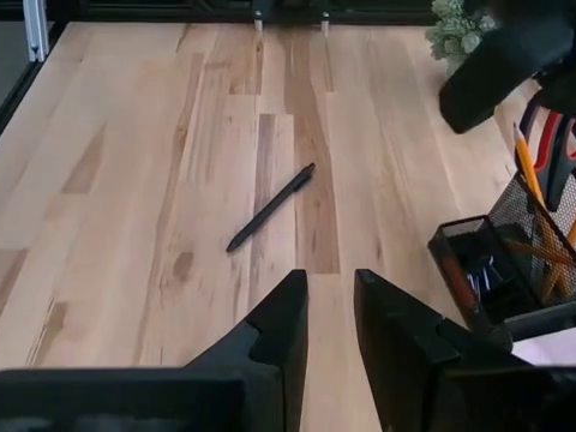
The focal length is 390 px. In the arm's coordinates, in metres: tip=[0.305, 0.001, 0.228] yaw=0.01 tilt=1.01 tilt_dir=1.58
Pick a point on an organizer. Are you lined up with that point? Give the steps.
Organizer: at (532, 282)
Spot straight below the gripper: (314, 430)
Offset right in the picture ≈ 0.189 m
Offset up in the picture ≈ 0.107 m
Picture right, in the arm's axes = (cos(yaw), sin(yaw)) = (cos(0.01), sin(0.01)) = (1.000, 0.010)
Picture up, in the arm's axes = (-sin(yaw), cos(yaw)) = (-0.010, 1.000)
Move = offset right · picture right + offset up · picture up = 0.189 · (1.000, 0.010) + 0.107 · (-0.010, 1.000) = (0.188, 0.109) m
Target = tip + move = (0.305, 0.001) + (0.188, 0.109) = (0.493, 0.110) m
Distance to move = √(0.188² + 0.109²) = 0.217 m
Lined up (within 0.02 m)? 0.217 ≥ 0.02, so no
